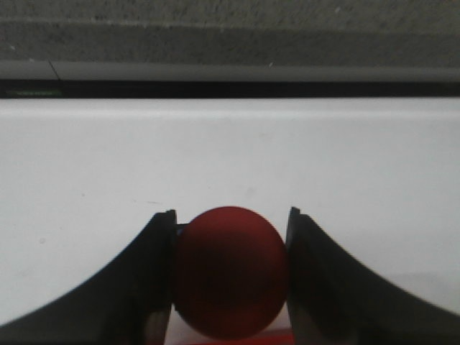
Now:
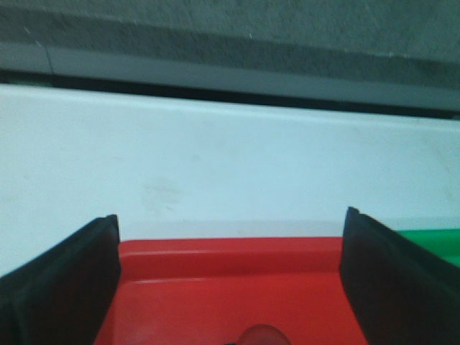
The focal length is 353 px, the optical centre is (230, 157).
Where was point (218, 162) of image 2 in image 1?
[283, 203]
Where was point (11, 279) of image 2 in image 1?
on the gripper
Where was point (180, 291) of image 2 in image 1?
out of view
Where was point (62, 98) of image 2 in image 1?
[77, 118]
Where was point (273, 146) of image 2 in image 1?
[355, 171]
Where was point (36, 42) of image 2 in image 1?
[29, 57]
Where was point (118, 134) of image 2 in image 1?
[153, 168]
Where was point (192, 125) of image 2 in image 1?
[248, 146]
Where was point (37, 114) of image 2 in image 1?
[48, 147]
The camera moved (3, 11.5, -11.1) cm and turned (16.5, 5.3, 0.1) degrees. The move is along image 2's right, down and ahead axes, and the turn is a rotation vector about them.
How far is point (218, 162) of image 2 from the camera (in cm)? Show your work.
In image 1: (283, 203)
Lens distortion: small
With the camera's turn undone = (283, 203) rotated by (-16.5, -5.3, -0.1) degrees = (253, 313)
Disparity in y = 313 - 162 = 151 px
Pixels from centre = 313 - 157 = 156 px
Depth = (focal length * move down - pixels from centre * move ahead) / disparity = (353 * 11.5 - 156 * (-11.1)) / 151 = (4059.5 - (-1731.6)) / 151 = 5791.1 / 151 = 38.4 cm
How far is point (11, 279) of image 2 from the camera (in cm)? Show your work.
In image 1: it moves with the camera, so can't triangulate
Estimated depth: about 7.4 cm
